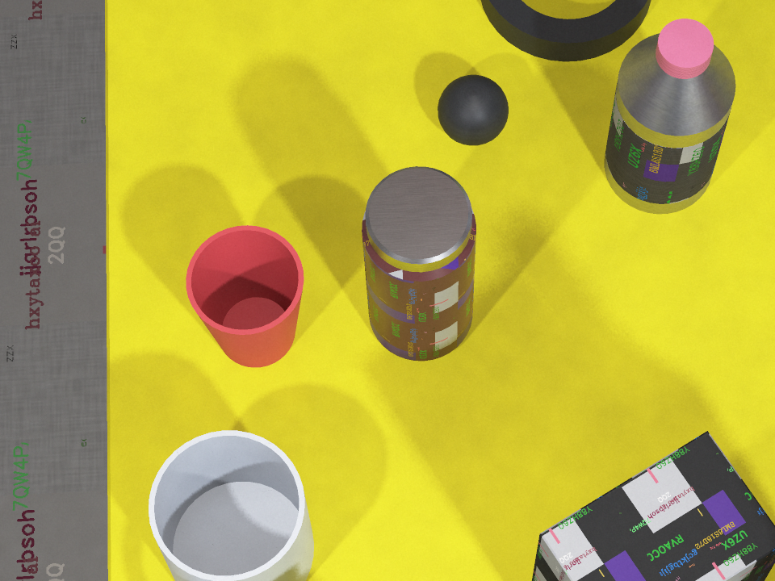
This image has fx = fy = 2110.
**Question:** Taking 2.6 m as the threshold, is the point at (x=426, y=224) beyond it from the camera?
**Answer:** No.

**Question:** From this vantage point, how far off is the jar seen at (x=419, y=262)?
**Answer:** Close to 1.10 m.

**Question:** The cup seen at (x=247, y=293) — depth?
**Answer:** Close to 1.24 m.

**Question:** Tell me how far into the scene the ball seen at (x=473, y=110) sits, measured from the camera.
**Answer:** It's roughly 1.25 m from the lens.

